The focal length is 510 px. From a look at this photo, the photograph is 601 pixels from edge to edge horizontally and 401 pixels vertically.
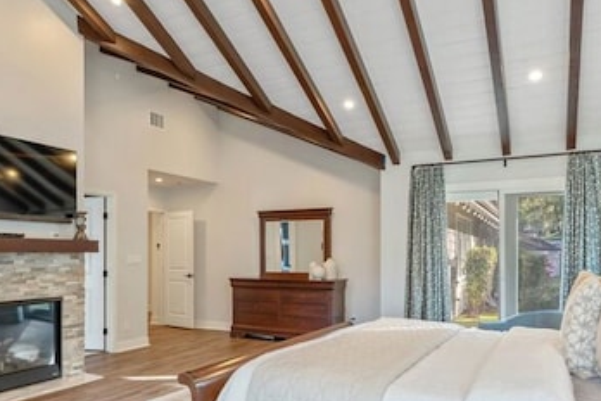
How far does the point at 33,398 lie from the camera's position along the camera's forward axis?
4082 mm

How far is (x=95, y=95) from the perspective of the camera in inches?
242

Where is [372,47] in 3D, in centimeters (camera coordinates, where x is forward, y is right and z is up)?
(526, 68, 146)

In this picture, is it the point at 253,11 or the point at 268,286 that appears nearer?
the point at 253,11

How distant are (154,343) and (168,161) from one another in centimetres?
252

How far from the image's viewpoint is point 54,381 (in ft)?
15.0

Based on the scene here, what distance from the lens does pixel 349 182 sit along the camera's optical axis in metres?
7.58

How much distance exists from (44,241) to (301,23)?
3123 millimetres

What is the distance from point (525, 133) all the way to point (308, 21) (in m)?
2.91

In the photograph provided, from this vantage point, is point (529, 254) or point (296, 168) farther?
point (296, 168)

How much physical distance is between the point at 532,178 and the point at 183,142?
4637 mm

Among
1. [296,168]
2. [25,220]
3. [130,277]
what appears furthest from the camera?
[296,168]

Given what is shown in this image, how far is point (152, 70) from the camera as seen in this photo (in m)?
6.32

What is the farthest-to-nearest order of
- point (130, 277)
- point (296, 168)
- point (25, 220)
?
point (296, 168), point (130, 277), point (25, 220)

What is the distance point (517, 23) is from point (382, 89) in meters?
1.51

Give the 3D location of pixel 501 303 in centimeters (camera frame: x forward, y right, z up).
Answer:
(643, 246, -129)

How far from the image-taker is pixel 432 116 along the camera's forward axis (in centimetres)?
603

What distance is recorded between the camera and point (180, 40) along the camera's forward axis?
223 inches

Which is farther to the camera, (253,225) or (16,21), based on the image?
(253,225)

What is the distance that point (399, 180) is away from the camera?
6.97 metres

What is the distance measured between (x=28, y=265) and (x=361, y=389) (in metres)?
3.75

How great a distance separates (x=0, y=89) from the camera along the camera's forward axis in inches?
174

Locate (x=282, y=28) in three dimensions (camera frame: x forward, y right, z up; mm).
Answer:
(5073, -190, 1600)
